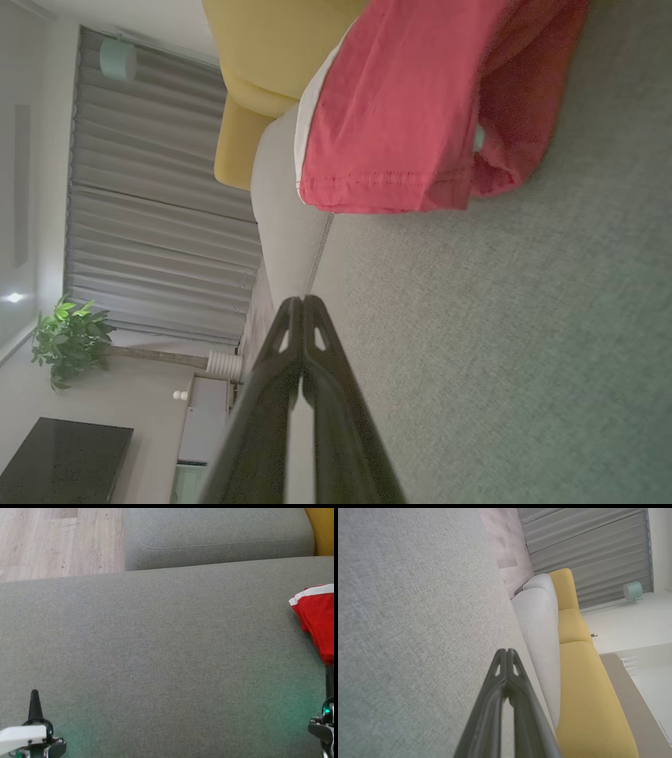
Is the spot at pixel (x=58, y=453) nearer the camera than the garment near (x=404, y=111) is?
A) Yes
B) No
B
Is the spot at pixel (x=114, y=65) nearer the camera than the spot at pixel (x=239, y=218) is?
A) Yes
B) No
A
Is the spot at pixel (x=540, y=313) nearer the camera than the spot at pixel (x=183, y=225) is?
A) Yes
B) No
A
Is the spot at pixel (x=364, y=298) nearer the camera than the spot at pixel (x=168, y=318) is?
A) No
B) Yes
B
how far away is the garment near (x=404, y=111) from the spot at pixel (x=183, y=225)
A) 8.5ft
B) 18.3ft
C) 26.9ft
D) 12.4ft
D
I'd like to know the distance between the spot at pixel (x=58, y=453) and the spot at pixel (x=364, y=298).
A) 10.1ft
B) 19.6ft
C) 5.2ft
A
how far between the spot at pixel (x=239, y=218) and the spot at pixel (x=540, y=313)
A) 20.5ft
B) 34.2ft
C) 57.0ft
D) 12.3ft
D
